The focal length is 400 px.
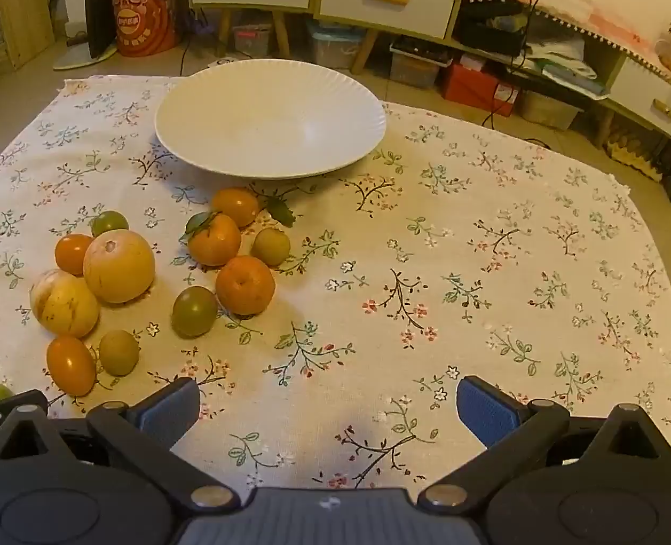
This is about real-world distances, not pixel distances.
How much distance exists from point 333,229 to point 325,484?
0.182m

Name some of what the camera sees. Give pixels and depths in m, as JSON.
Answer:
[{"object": "white empty plate", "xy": [225, 139], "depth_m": 0.345}, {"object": "red bag", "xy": [140, 16], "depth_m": 1.003}, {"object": "table", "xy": [519, 267], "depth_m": 0.305}]

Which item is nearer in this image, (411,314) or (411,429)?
(411,429)

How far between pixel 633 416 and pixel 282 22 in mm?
1252

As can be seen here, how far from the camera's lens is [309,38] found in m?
1.093

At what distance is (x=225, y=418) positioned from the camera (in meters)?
0.215

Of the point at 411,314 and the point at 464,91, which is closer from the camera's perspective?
the point at 411,314

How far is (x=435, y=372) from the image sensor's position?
0.243m

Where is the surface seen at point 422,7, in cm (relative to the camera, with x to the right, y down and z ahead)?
(23.9, -72.4, 89.2)

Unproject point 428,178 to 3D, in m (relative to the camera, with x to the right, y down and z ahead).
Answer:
(0.088, -0.088, 0.359)

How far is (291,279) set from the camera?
0.276 metres

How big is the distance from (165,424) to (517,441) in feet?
0.289

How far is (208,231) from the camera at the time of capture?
0.257 metres

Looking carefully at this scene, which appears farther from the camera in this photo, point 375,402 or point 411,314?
point 411,314

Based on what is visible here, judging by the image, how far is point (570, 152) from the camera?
106.1cm

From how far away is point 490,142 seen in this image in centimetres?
41.7

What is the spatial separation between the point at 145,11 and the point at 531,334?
140.0 cm

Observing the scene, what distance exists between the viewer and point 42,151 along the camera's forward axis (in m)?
0.324
